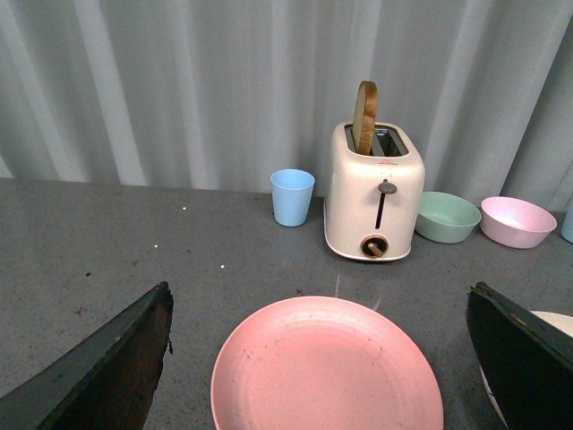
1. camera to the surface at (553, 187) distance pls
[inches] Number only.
27.7
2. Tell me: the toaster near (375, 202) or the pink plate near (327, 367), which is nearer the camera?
pink plate
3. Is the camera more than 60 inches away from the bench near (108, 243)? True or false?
False.
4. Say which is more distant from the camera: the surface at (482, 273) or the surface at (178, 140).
surface at (178, 140)
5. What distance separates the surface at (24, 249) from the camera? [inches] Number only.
22.4
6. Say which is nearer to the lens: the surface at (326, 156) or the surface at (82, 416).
surface at (82, 416)
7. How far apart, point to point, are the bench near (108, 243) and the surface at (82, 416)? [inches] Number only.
23.2
